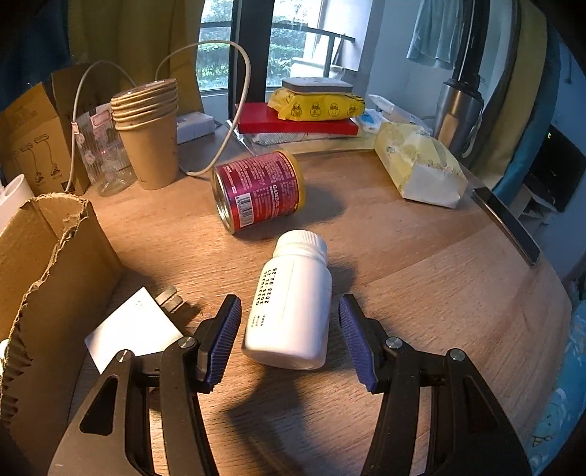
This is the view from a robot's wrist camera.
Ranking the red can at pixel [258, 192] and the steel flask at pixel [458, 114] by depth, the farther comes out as the steel flask.
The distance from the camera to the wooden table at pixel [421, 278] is 16.6 centimeters.
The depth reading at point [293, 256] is 12.3 centimeters.
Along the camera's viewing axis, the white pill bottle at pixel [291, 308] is 10.1 centimeters out.
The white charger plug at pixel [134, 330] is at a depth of 9.4 centimeters.
